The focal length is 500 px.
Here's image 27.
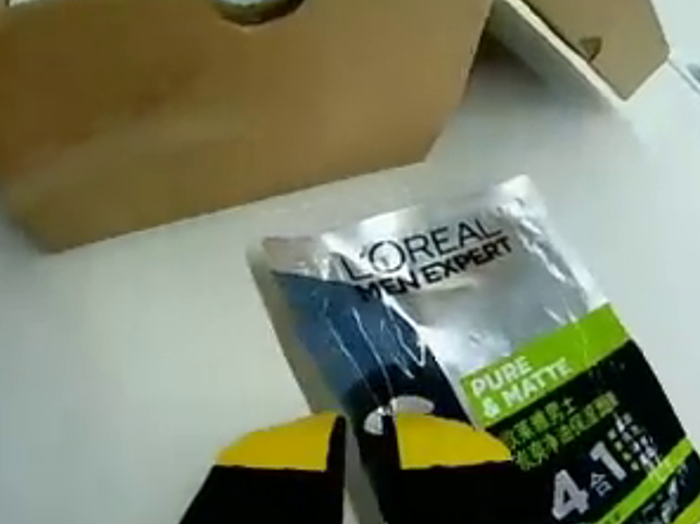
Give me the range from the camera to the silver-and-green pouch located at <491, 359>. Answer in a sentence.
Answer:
The distance between the lens and the silver-and-green pouch located at <491, 359> is 15.6 cm.
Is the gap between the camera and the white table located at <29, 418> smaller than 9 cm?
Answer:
No.
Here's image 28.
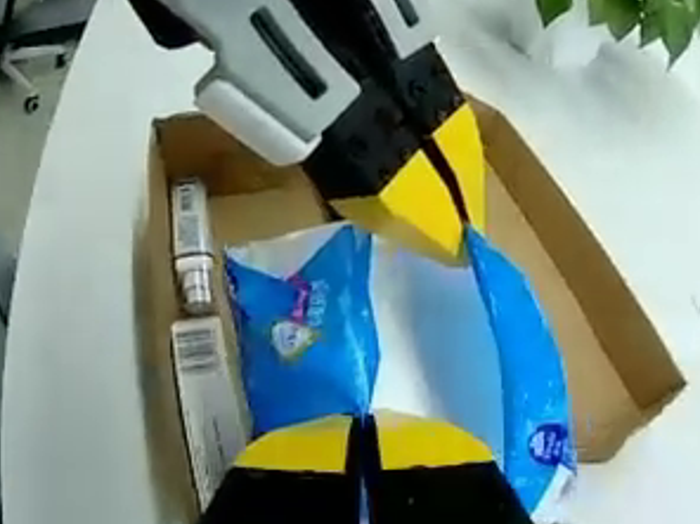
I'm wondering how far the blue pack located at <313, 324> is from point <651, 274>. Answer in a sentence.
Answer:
Point <651, 274> and the blue pack located at <313, 324> are 38.2 cm apart.
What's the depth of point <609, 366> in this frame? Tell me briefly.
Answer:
Looking through the camera, point <609, 366> is about 32.5 cm away.
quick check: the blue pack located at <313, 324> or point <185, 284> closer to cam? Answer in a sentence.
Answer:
Of the blue pack located at <313, 324> and point <185, 284>, nearest the camera position is the blue pack located at <313, 324>.
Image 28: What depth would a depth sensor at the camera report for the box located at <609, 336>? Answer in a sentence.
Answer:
The box located at <609, 336> lies at roughly 33.2 cm from the camera.
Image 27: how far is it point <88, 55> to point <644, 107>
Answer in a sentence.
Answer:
In the real scene, point <88, 55> and point <644, 107> are separated by 30.3 cm, point to point.
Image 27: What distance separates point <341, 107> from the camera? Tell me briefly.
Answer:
The camera sees point <341, 107> at a depth of 15.2 cm.
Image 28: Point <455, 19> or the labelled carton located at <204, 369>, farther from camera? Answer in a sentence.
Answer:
From the camera's viewpoint, the farther of point <455, 19> and the labelled carton located at <204, 369> is point <455, 19>.
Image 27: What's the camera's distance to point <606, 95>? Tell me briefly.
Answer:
The depth of point <606, 95> is 26.2 cm.
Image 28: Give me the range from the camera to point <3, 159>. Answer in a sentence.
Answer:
From the look of it, point <3, 159> is 146.5 cm from the camera.
